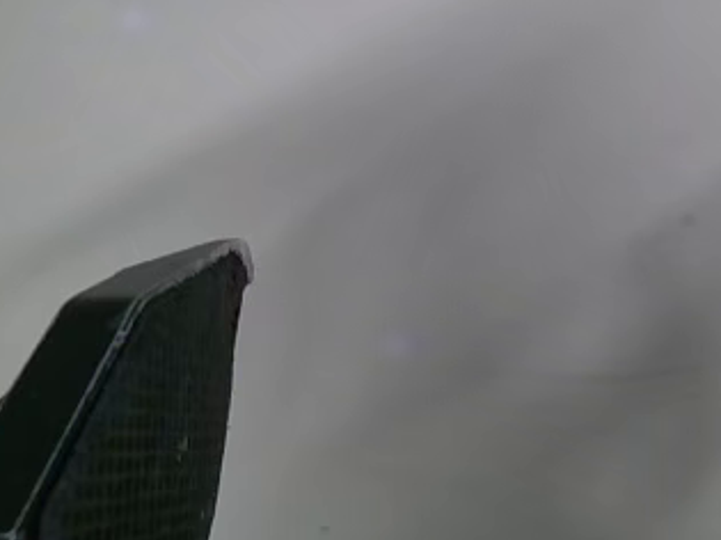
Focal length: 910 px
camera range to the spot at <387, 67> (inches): 8.3
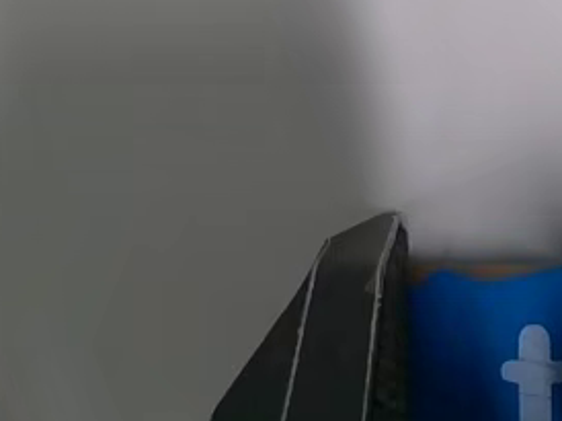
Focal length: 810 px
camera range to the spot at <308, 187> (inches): 4.3
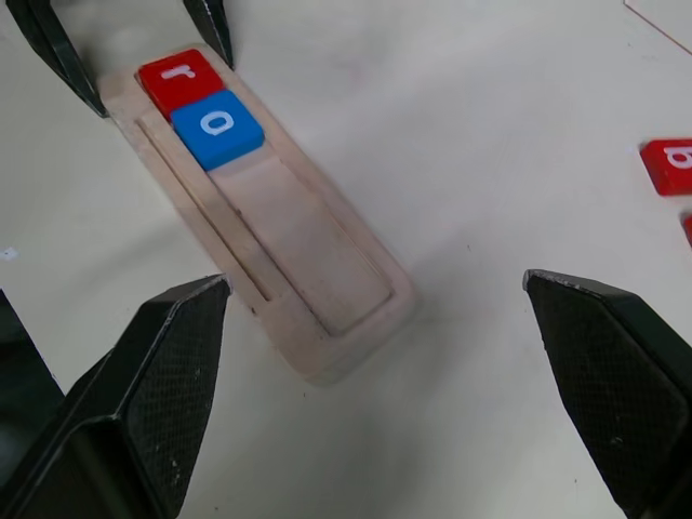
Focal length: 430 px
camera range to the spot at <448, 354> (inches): 7.1
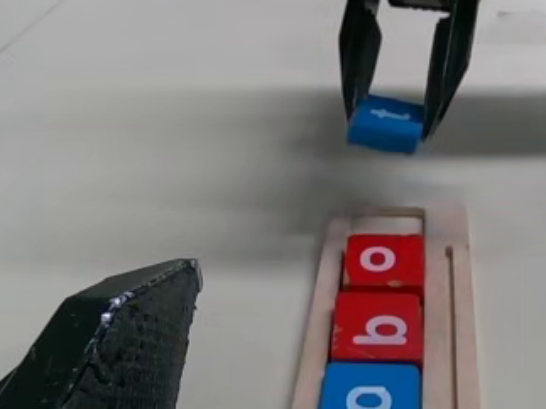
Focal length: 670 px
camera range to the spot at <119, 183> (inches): 13.3
